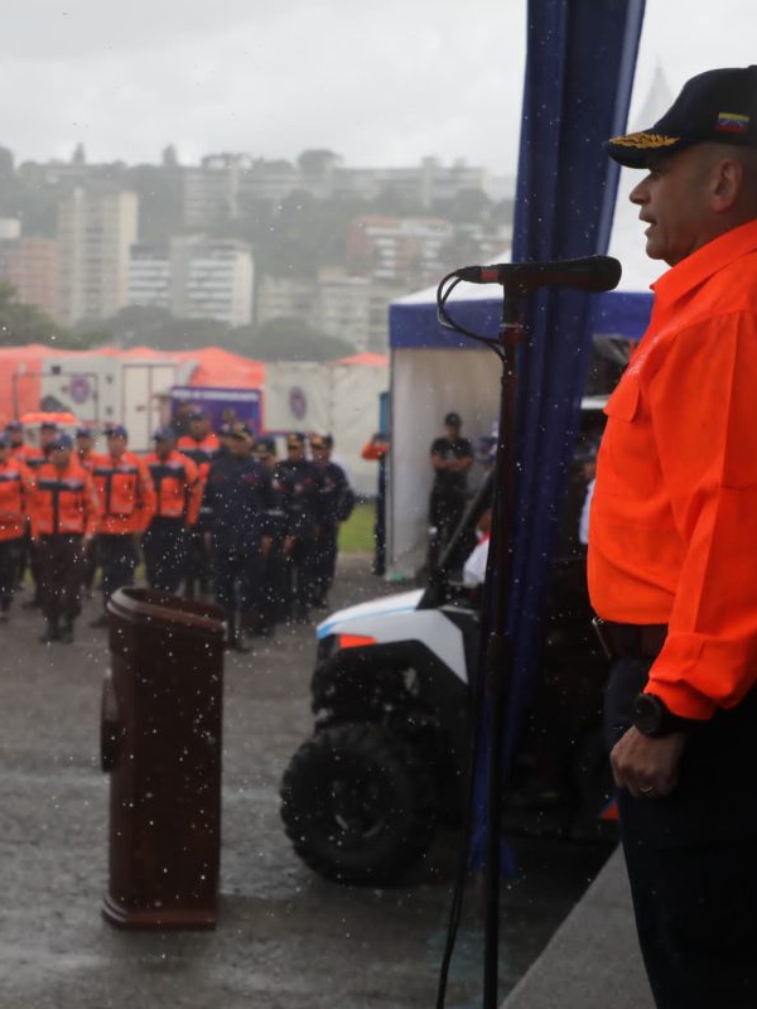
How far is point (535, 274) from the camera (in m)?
3.135
